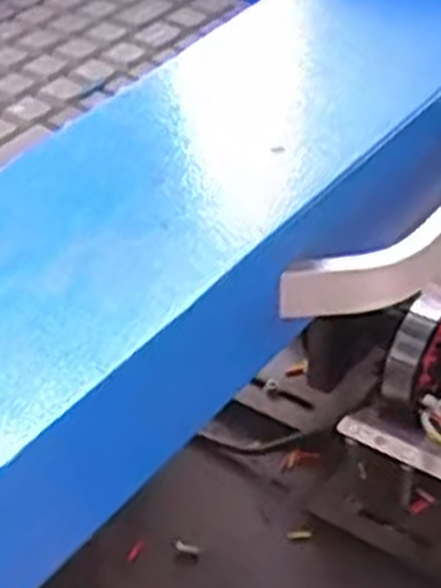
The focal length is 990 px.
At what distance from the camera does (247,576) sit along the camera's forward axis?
0.627m

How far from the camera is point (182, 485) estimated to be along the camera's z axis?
70.0 centimetres

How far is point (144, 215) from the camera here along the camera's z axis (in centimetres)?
30.5

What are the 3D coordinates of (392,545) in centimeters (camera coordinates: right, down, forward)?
(11.0, 16.2, 62.8)

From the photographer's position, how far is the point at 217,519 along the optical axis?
0.671m

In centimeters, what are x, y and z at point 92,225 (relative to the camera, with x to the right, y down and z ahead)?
(-3.9, -2.0, 30.1)

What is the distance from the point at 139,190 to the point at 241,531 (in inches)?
15.62

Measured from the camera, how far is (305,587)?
61.6 cm

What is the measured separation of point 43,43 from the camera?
44.3 centimetres

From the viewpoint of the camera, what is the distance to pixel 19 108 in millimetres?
404

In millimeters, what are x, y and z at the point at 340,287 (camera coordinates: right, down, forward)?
(37, -1, 309)

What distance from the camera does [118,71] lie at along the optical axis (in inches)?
16.72

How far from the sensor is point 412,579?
61.3 cm
